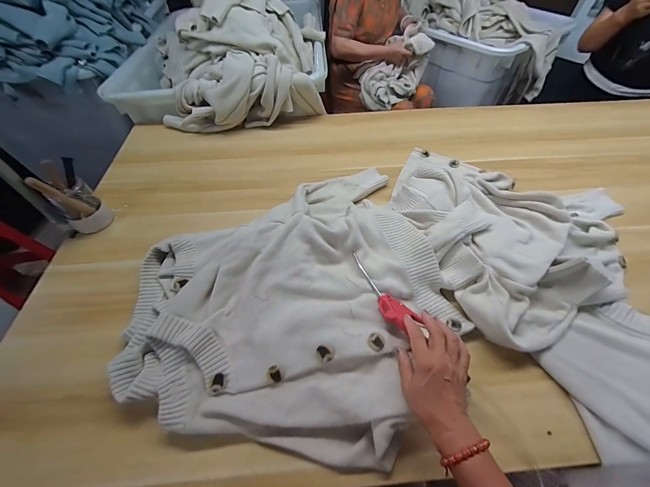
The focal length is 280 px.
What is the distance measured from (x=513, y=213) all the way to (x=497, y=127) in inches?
27.17

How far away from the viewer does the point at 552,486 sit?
91.6 centimetres

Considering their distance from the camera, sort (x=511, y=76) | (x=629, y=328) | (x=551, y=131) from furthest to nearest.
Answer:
1. (x=511, y=76)
2. (x=551, y=131)
3. (x=629, y=328)

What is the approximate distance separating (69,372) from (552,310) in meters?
0.84

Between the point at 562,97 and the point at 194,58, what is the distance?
5.815ft

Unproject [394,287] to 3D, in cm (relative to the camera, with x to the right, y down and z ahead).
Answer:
(12.5, 8.0, 50.8)

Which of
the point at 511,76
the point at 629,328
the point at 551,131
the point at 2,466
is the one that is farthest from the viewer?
the point at 511,76

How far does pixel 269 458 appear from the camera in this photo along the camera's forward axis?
0.41 meters

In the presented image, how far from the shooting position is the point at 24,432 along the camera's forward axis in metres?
0.42

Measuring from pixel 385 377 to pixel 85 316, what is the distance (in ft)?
1.80

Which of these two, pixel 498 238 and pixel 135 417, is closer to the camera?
pixel 135 417

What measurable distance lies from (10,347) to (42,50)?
1142 millimetres

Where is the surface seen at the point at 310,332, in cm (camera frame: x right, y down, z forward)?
(-2.4, 14.1, 44.4)

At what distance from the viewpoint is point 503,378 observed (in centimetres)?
46.7

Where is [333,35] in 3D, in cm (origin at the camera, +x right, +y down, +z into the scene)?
(3.4, -84.4, 113.4)

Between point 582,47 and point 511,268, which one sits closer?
point 511,268

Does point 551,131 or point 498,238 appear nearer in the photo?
point 498,238

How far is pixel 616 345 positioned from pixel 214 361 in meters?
0.67

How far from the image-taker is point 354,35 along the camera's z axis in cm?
116.3

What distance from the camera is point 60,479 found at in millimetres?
389

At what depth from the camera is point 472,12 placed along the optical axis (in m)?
1.26

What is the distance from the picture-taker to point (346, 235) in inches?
21.39

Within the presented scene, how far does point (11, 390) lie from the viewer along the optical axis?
0.44 meters
